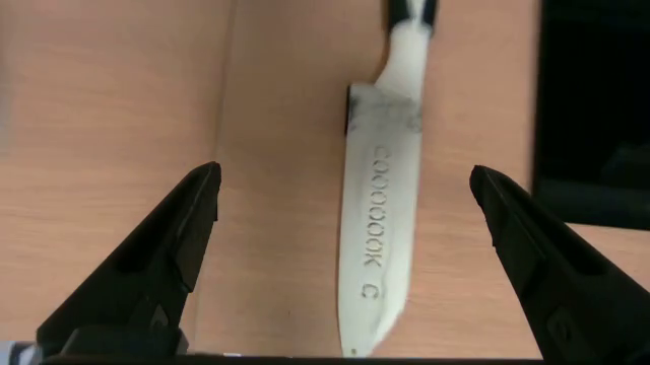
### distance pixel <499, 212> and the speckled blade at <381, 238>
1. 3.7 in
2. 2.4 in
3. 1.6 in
1. 3.7 in

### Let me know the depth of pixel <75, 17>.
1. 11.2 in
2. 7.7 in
2. 7.7 in

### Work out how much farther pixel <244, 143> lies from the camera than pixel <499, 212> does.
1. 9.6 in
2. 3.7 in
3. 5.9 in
2. 3.7 in

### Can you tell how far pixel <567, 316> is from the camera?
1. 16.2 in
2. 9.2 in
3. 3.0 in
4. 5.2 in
3. 3.0 in

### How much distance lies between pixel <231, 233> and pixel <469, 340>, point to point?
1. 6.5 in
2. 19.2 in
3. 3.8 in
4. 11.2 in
1. 6.5 in

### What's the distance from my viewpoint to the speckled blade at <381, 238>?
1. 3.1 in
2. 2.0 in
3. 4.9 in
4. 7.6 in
4. 7.6 in

